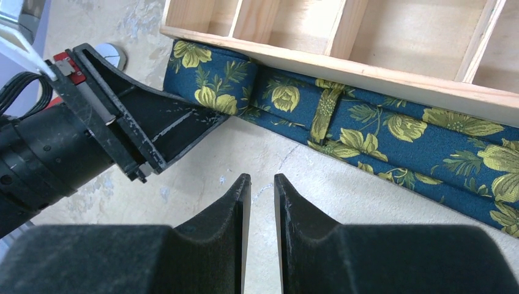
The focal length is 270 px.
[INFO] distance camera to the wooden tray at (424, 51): 0.182 metres.
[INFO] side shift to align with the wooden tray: 0.112 metres right.
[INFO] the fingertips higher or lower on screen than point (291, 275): Higher.
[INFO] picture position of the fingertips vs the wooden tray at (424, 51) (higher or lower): Lower.
